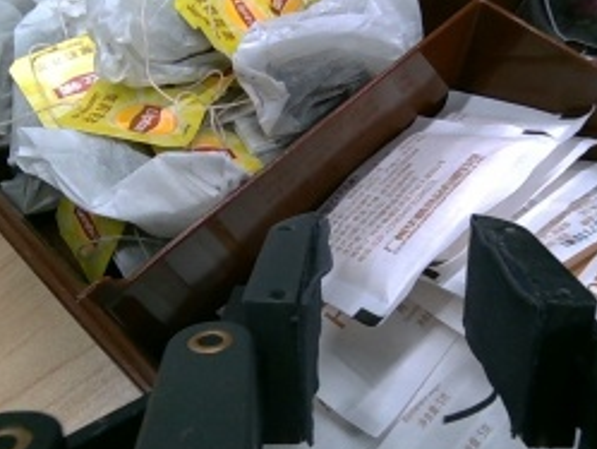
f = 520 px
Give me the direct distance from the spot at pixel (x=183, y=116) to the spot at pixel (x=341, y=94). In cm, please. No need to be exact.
4 cm
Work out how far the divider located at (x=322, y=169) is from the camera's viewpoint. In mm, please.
131 mm
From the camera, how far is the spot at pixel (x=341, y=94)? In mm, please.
143 mm
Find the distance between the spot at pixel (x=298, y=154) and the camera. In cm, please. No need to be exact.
12 cm
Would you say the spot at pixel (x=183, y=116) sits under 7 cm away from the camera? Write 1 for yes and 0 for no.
0
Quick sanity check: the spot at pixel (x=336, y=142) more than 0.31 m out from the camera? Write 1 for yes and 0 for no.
0
